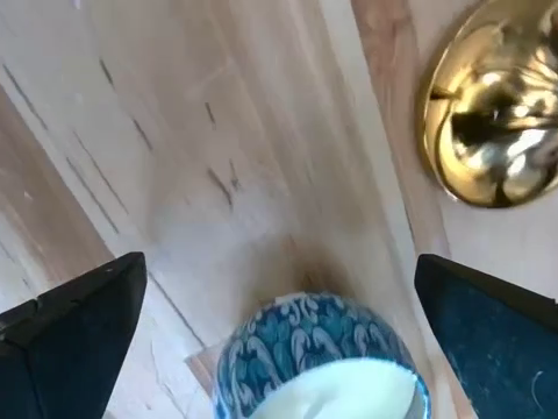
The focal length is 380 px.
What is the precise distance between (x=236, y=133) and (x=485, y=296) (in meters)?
0.071

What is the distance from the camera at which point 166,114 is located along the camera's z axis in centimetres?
9.6

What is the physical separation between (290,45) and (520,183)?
8.1 centimetres

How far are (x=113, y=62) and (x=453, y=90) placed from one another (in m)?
0.091

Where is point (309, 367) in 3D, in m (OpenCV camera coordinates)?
(0.007, 0.039, 0.094)

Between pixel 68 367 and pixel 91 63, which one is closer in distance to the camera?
pixel 68 367

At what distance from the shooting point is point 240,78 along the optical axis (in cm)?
9.8

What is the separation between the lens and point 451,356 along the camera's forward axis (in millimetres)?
95

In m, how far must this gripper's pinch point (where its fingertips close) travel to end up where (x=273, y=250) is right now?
0.011

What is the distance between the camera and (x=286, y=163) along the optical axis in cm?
10.9

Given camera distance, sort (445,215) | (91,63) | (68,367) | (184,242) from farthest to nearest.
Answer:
(445,215) > (184,242) > (91,63) > (68,367)

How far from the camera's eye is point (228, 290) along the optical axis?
0.388ft

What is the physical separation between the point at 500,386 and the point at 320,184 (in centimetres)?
6.5

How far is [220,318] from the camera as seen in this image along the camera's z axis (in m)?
0.121

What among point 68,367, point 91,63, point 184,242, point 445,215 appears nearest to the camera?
point 68,367

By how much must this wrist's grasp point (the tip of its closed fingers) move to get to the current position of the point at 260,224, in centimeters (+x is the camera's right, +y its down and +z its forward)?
(-0.7, -1.6, 0.4)

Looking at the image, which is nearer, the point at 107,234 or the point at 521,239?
the point at 107,234

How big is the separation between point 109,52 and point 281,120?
4.7 cm

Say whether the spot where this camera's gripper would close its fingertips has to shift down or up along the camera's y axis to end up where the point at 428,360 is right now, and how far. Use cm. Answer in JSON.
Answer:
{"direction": "down", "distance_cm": 3.9}

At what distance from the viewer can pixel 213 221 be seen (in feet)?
0.358

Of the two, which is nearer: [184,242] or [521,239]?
[184,242]

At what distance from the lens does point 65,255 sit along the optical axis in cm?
10.1

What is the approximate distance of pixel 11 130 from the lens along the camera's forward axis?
88 mm

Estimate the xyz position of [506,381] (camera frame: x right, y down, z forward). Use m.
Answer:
(0.046, 0.035, 0.079)

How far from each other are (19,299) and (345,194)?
10.1 centimetres

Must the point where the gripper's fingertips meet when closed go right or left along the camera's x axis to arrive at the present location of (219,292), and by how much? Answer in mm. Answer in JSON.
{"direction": "left", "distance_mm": 21}

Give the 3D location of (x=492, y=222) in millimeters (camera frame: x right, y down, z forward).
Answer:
(73, 5, 136)
